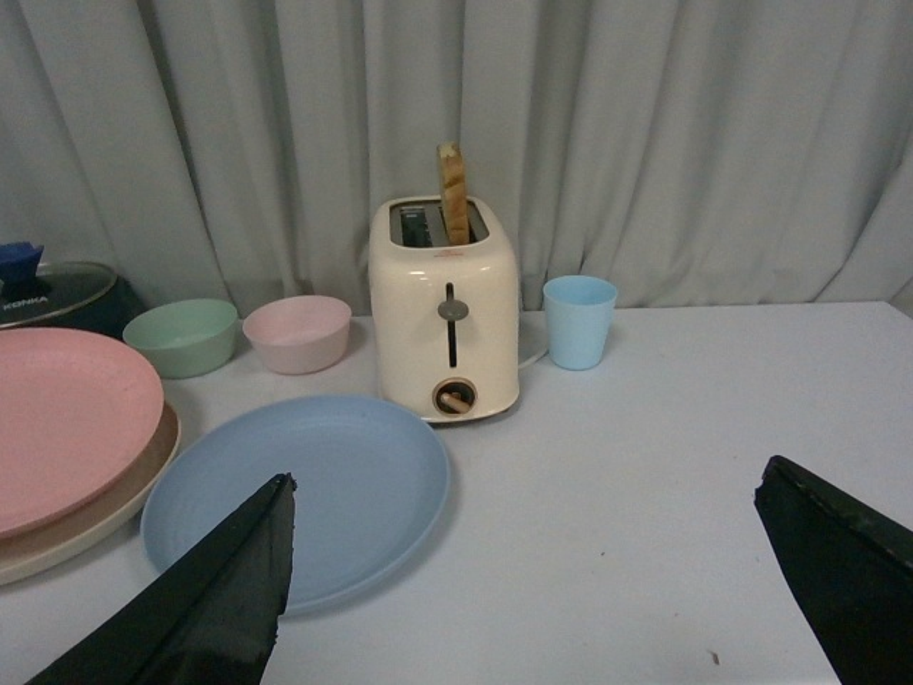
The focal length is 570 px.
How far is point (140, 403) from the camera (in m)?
0.51
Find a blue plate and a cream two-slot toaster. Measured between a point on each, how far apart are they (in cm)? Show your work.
Blue plate: at (368, 467), depth ≈ 47.9 cm
Cream two-slot toaster: at (445, 300), depth ≈ 46.2 cm
Difference in the image plane ≈ 15.4 cm
Depth difference = 47.9 − 46.2 = 1.7 cm
Distance = √(difference in the image plane² + depth difference²) = √(15.4² + 1.7²) = 15.5 cm
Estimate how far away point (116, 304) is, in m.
0.61
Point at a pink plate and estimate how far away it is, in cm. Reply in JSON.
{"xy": [80, 396], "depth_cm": 52.4}
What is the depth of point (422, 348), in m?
0.48
